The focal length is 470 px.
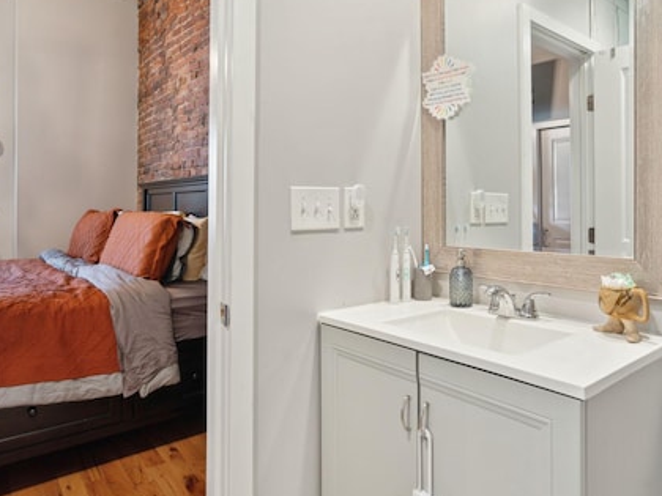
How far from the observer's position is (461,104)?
1489 mm

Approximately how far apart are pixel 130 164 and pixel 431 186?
11.8 feet

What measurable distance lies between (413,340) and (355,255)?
0.43 metres

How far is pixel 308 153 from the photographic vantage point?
1345 mm

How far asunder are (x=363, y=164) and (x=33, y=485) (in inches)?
78.0

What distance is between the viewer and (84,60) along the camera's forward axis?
4.15 m

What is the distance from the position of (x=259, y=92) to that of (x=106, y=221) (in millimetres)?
2632

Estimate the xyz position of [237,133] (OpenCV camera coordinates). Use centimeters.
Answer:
(-24, -30, 122)

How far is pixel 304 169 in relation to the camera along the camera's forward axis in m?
1.34

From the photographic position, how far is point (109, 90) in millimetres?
4266

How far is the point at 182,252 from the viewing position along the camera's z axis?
269 centimetres

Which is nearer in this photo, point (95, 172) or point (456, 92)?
point (456, 92)

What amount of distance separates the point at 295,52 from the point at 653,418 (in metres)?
1.26

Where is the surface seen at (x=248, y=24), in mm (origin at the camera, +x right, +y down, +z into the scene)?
(-215, -589, 1211)

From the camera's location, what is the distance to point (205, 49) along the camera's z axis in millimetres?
3068

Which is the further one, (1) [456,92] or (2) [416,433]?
(1) [456,92]

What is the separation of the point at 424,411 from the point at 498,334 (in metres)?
0.37

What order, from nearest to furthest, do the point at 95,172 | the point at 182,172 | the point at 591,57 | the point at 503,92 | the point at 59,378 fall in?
1. the point at 591,57
2. the point at 503,92
3. the point at 59,378
4. the point at 182,172
5. the point at 95,172

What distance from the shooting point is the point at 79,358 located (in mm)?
2102

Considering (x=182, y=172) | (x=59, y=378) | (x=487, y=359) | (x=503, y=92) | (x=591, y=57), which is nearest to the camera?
(x=487, y=359)

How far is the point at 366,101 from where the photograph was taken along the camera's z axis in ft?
4.77

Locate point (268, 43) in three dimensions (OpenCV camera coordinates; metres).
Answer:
(-0.17, -0.56, 1.26)

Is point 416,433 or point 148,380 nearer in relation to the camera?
point 416,433
